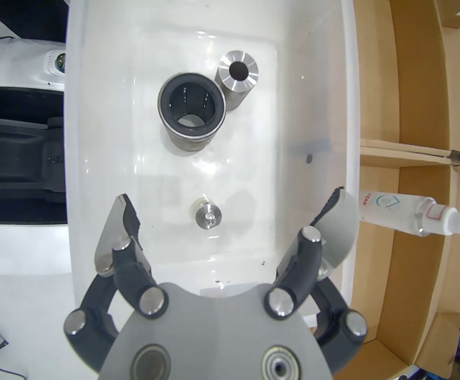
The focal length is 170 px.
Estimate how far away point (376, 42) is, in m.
0.23
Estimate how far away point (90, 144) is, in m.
0.12
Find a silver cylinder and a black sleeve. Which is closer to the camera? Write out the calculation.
Silver cylinder: at (237, 77), depth ≈ 15.6 cm
Black sleeve: at (192, 111), depth ≈ 18.1 cm
Compare the depths: 15.6 < 18.1
Answer: silver cylinder
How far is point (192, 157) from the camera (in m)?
0.20
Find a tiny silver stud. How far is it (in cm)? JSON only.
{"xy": [208, 217], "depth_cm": 15.9}
